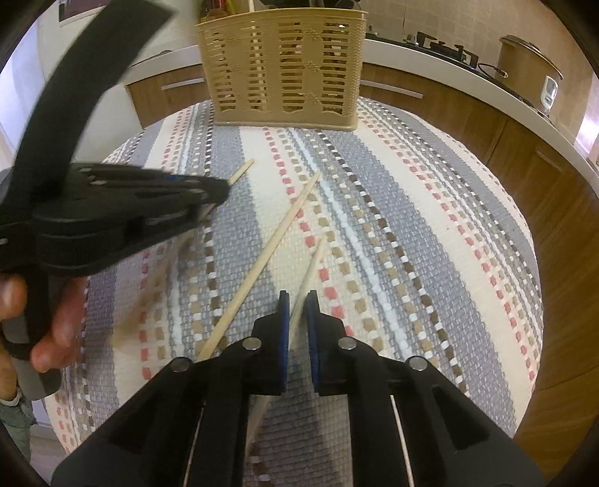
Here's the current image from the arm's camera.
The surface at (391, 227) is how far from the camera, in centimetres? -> Estimated at 16 cm.
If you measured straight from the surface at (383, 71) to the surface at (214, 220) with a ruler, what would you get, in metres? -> That's roughly 0.42 m.
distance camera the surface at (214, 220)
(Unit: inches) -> Maybe 7 in.
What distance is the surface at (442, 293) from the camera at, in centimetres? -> Its depth is about 13 cm.
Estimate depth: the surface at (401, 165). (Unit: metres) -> Depth: 0.20 m.
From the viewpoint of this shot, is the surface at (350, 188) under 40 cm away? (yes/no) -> Yes
